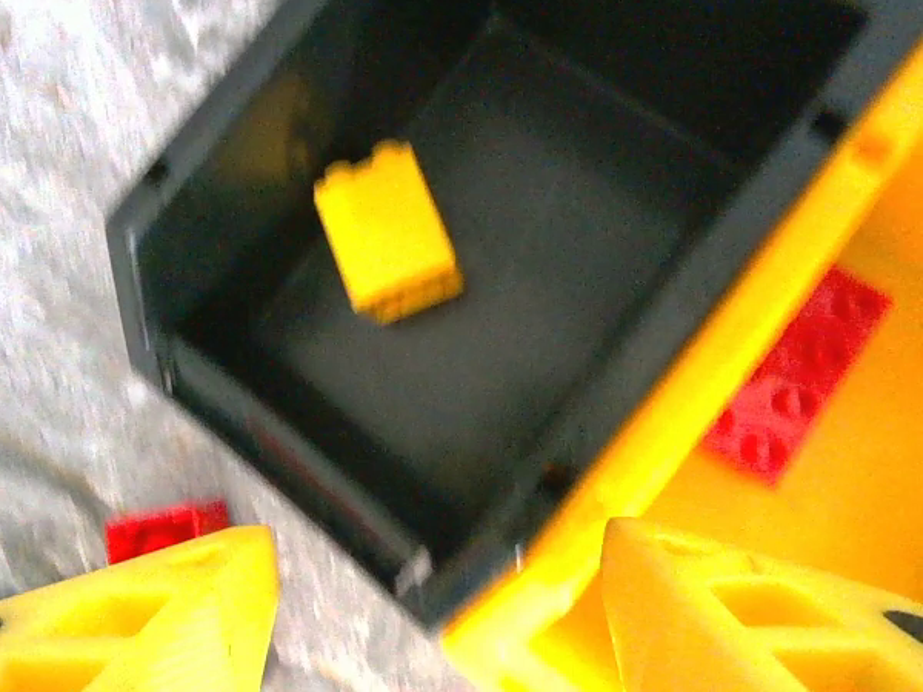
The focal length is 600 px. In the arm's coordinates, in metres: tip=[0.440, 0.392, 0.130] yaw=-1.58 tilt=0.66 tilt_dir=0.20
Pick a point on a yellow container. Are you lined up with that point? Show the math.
Yellow container: pixel (846, 417)
Going straight down, the gripper lands at: (488, 496)
Offset right in the image ≈ 0.107 m
Offset up in the image ≈ 0.023 m
Image right, in the arm's axes = (cos(yaw), sin(yaw)) = (cos(-1.58), sin(-1.58)) = (-0.009, -1.000)
Image up, in the arm's axes = (-sin(yaw), cos(yaw)) = (1.000, -0.009)
Move = offset right * image right + offset up * image up = 0.107 * (-0.009, -1.000) + 0.023 * (1.000, -0.009) = (0.022, -0.107) m
Target = tip + move = (0.440, 0.392) + (0.022, -0.107) = (0.462, 0.285) m
Distance to move = sqrt(0.022^2 + (-0.107)^2) = 0.109 m
Lined up (within 0.02 m)? 0.109 >= 0.02, so no
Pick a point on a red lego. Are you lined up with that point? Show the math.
Red lego: pixel (799, 371)
Going straight down, the gripper lands at: (488, 496)
Offset right in the image ≈ 0.089 m
Offset up in the image ≈ 0.035 m
Image right, in the arm's axes = (cos(yaw), sin(yaw)) = (cos(-1.58), sin(-1.58)) = (-0.009, -1.000)
Image up, in the arm's axes = (-sin(yaw), cos(yaw)) = (1.000, -0.009)
Move = offset right * image right + offset up * image up = 0.089 * (-0.009, -1.000) + 0.035 * (1.000, -0.009) = (0.034, -0.089) m
Target = tip + move = (0.440, 0.392) + (0.034, -0.089) = (0.474, 0.303) m
Distance to move = sqrt(0.034^2 + (-0.089)^2) = 0.095 m
Lined up (within 0.02 m)? 0.095 >= 0.02, so no
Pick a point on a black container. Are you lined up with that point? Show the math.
Black container: pixel (585, 248)
Going straight down, the gripper lands at: (488, 496)
Offset right in the image ≈ 0.034 m
Offset up in the image ≈ 0.079 m
Image right, in the arm's axes = (cos(yaw), sin(yaw)) = (cos(-1.58), sin(-1.58)) = (-0.009, -1.000)
Image up, in the arm's axes = (-sin(yaw), cos(yaw)) = (1.000, -0.009)
Move = offset right * image right + offset up * image up = 0.034 * (-0.009, -1.000) + 0.079 * (1.000, -0.009) = (0.079, -0.035) m
Target = tip + move = (0.440, 0.392) + (0.079, -0.035) = (0.519, 0.357) m
Distance to move = sqrt(0.079^2 + (-0.035)^2) = 0.086 m
Lined up (within 0.02 m)? 0.086 >= 0.02, so no
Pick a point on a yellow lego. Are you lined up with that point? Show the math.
Yellow lego: pixel (388, 240)
Going straight down, the gripper lands at: (488, 496)
Offset right in the image ≈ -0.024 m
Offset up in the image ≈ 0.075 m
Image right, in the arm's axes = (cos(yaw), sin(yaw)) = (cos(-1.58), sin(-1.58)) = (-0.009, -1.000)
Image up, in the arm's axes = (-sin(yaw), cos(yaw)) = (1.000, -0.009)
Move = offset right * image right + offset up * image up = -0.024 * (-0.009, -1.000) + 0.075 * (1.000, -0.009) = (0.075, 0.023) m
Target = tip + move = (0.440, 0.392) + (0.075, 0.023) = (0.515, 0.415) m
Distance to move = sqrt(0.075^2 + 0.023^2) = 0.078 m
Lined up (within 0.02 m)? 0.078 >= 0.02, so no
